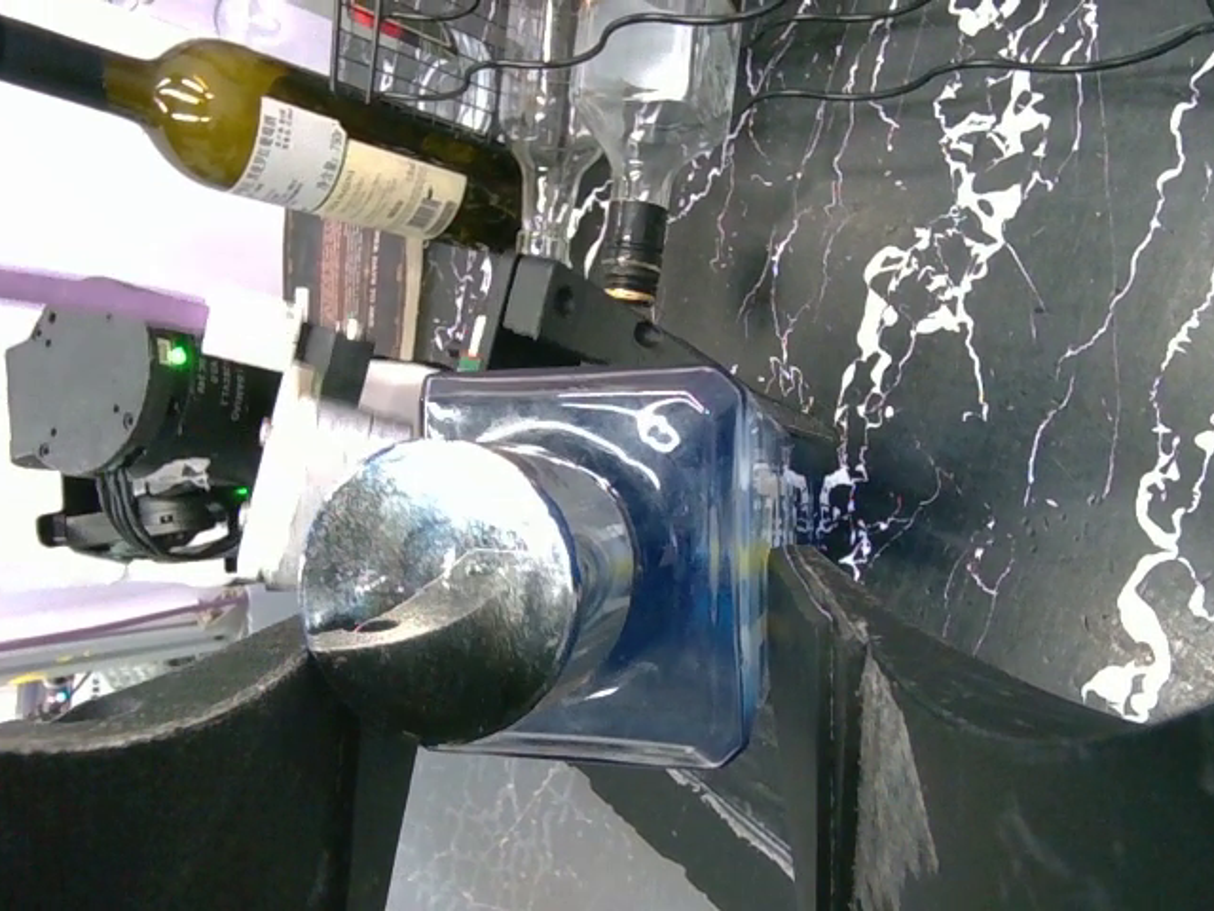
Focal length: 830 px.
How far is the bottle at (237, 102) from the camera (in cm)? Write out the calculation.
Real size: about 7.1 cm
Edge pixels: (210, 184), (254, 51)
Size in the image = sqrt((254 - 210)^2 + (184 - 51)^2) = 140 px
Distance from the camera = focal length * real size / size in the image = 830 * 7.1 / 140 = 42.1 cm
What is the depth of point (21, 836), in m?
0.051
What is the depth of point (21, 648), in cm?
73.5
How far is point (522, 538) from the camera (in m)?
0.093
